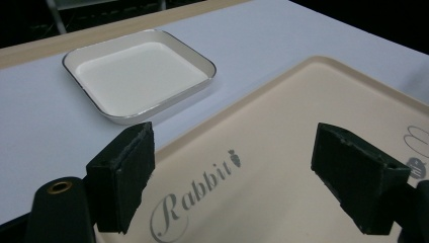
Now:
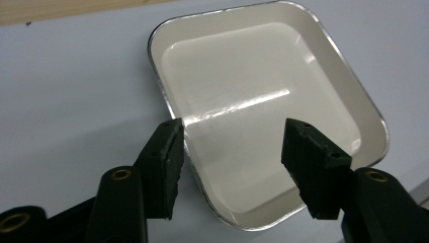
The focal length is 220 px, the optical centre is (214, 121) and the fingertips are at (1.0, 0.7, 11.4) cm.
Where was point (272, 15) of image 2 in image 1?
[142, 39]
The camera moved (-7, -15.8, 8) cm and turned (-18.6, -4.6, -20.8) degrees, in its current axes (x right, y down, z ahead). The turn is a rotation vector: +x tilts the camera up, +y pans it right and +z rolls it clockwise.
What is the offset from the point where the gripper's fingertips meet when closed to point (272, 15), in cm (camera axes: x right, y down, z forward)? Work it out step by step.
Same point in image 1: (142, 39)
Lens distortion: small
With the camera's turn undone = (142, 39) rotated by (18.6, 4.6, 20.8) degrees = (202, -76)
Disparity in y = -76 - 15 = -91 px
Pixels from centre = -76 - 121 = -197 px
Depth = (focal length · move down - pixels from centre · move ahead) / disparity = (220 · (-15.8) - (-197) · 8) / (-91) = (-3476 - (-1576)) / (-91) = -1900 / (-91) = 20.9 cm
Right of the camera = (x - centre x) · depth / focal length = (272 - 214) · 20.9 / 220 = 5.5 cm
Down from the camera = (y - centre y) · depth / focal length = (15 - 121) · 20.9 / 220 = -10.1 cm
From the fingertips = (right, down, depth) - fingertips = (5.5, -10.1, 20.9) - (1.0, 0.7, 11.4) = (4.5, -10.8, 9.5) cm
Between the fingers? no
